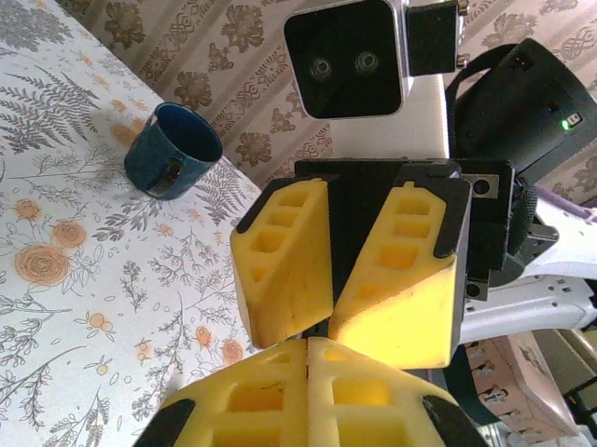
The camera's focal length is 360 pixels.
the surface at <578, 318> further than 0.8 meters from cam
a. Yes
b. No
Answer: b. No
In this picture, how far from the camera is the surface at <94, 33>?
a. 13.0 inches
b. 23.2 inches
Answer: b. 23.2 inches
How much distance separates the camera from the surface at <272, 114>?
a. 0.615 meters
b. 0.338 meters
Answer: a. 0.615 meters
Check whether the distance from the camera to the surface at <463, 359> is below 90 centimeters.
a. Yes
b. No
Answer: a. Yes
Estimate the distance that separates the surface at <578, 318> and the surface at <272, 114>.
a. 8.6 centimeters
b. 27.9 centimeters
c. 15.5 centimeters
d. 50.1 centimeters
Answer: d. 50.1 centimeters
